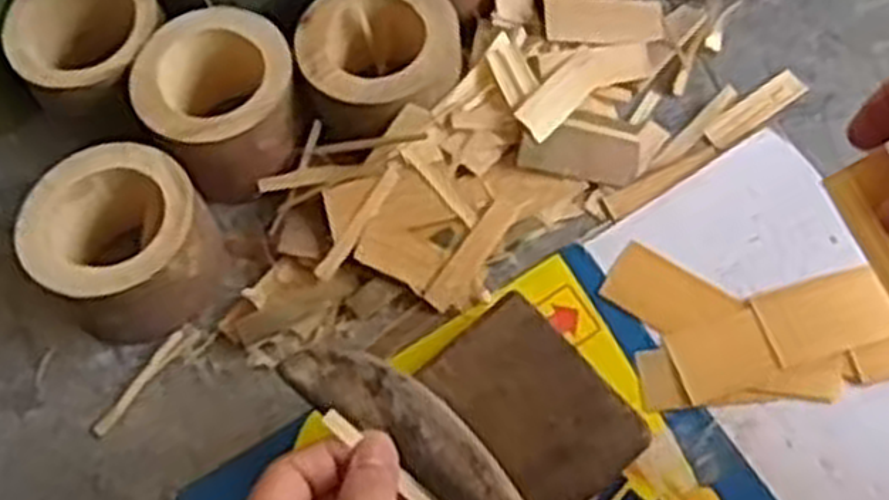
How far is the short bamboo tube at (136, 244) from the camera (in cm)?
62.6
